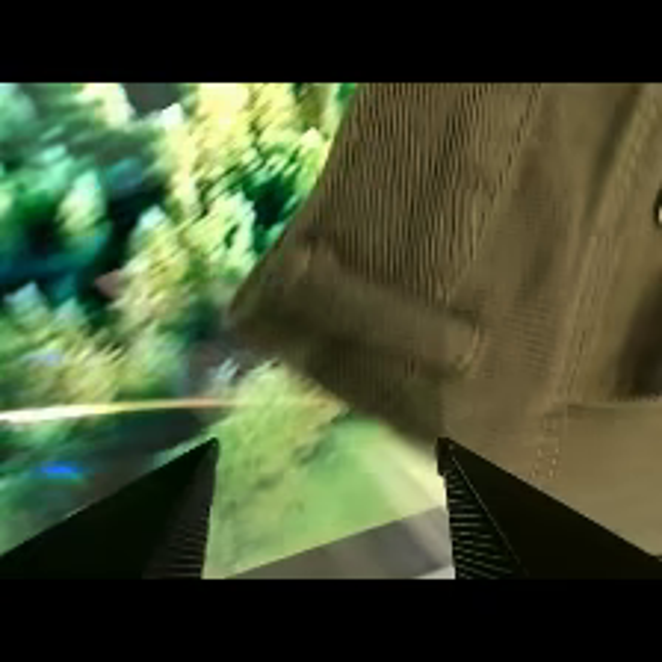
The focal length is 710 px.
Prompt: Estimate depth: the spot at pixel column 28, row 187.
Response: 5.3 inches

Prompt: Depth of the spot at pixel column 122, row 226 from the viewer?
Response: 5.8 inches

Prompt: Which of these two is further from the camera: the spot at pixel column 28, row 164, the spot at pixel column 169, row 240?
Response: The spot at pixel column 169, row 240

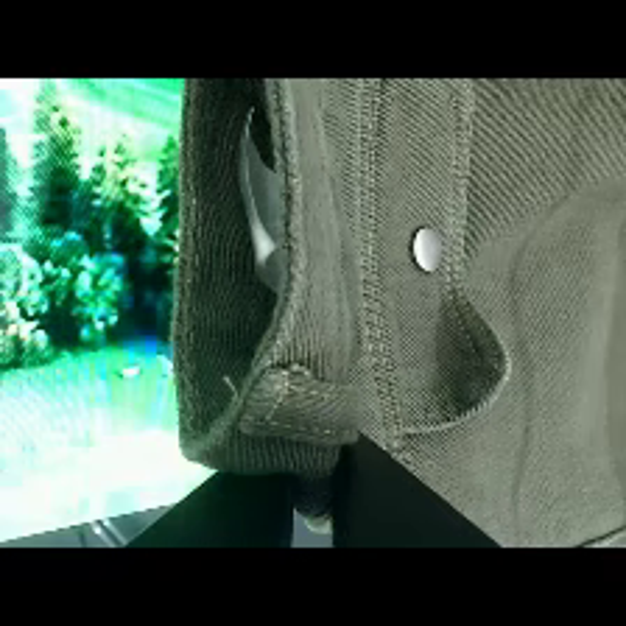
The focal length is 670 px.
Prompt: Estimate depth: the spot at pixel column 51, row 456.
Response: 7.2 inches

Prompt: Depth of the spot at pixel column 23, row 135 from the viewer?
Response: 6.5 inches

